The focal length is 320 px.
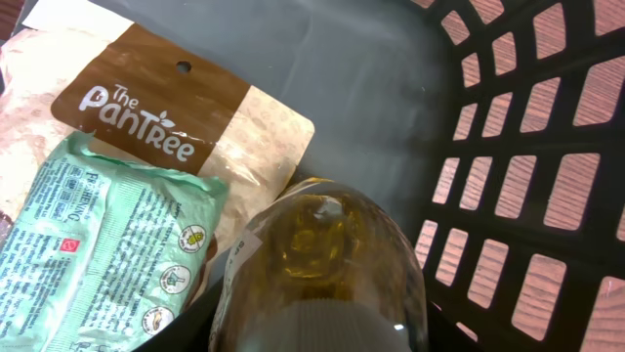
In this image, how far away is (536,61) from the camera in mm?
132

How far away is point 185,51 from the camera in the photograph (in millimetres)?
173

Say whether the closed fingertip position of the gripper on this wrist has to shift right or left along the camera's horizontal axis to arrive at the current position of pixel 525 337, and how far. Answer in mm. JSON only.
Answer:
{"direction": "right", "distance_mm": 70}

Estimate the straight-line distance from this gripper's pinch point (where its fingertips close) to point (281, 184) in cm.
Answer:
9.1

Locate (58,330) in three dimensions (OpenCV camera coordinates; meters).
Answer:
(-0.102, 0.061, 0.125)

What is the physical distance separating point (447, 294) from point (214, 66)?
16.5 centimetres

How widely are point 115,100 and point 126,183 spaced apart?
0.045 meters

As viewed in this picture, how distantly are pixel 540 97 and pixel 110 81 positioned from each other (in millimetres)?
191

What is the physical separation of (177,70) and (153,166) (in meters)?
0.056

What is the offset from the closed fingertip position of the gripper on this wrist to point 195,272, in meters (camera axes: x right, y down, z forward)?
(-0.053, 0.010, 0.051)

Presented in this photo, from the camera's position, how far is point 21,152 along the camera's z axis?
136mm

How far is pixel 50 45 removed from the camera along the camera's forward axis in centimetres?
15.2

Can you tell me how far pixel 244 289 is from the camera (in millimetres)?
70

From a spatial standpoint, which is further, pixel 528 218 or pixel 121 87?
pixel 121 87

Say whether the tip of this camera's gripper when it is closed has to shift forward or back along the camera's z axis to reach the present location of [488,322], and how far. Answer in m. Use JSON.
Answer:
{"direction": "forward", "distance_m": 0.021}

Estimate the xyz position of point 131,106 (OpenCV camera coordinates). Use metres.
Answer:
(-0.087, -0.034, 0.151)

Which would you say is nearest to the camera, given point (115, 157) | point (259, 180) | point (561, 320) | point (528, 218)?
point (561, 320)

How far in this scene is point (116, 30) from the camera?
6.44 inches

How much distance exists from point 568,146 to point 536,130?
0.017 m

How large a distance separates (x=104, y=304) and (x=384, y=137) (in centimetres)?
16.3

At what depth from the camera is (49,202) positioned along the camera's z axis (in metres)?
0.123

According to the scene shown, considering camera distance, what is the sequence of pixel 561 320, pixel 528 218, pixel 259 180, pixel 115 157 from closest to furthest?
pixel 561 320
pixel 528 218
pixel 115 157
pixel 259 180

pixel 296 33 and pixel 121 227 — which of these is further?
pixel 296 33

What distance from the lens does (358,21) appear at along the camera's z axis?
0.188 meters

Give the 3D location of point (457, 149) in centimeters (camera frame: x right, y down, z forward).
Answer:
(7.8, -1.5, 17.1)

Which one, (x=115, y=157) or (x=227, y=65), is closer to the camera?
(x=115, y=157)

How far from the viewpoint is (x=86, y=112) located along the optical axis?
0.144 m
